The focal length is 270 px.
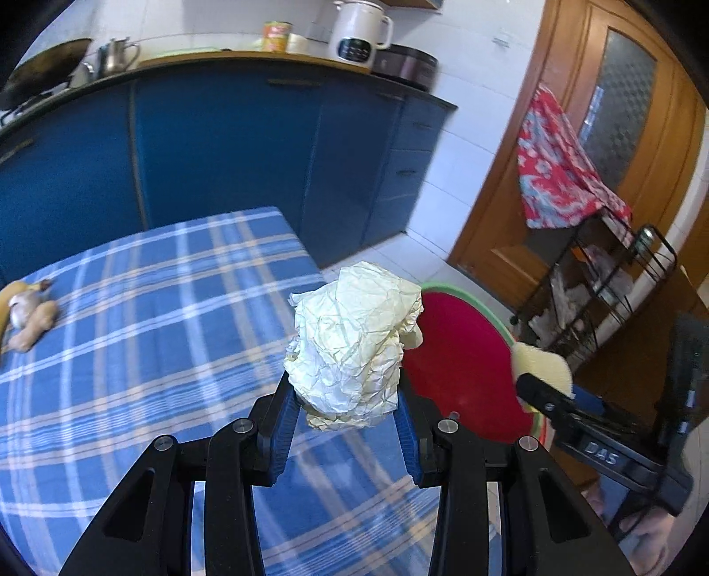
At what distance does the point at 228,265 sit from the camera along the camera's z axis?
0.28m

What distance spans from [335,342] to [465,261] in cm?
140.8

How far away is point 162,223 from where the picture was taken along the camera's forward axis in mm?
485

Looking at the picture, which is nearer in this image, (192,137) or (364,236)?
(192,137)

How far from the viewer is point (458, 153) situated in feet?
3.56

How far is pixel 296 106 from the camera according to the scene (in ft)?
1.75

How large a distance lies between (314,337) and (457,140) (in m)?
1.34

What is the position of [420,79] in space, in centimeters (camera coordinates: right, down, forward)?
(31.8, -98.0, 87.3)

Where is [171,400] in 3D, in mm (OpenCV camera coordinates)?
(-138, 77, 172)

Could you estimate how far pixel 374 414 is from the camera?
0.316 ft

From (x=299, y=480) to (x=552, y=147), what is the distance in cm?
127.0

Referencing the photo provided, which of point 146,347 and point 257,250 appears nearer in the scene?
point 146,347

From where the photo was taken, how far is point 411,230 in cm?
147.6

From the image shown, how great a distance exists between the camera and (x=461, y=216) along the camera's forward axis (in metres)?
1.24

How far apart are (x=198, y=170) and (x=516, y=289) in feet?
4.53

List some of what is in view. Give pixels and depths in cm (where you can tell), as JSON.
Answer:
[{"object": "blue checked table", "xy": [155, 332], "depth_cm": 20.7}, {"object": "sponge", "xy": [540, 363], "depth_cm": 17.2}, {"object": "wooden door", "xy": [597, 132]}]

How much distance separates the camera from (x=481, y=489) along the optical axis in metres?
0.05

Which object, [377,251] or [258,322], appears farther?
[377,251]
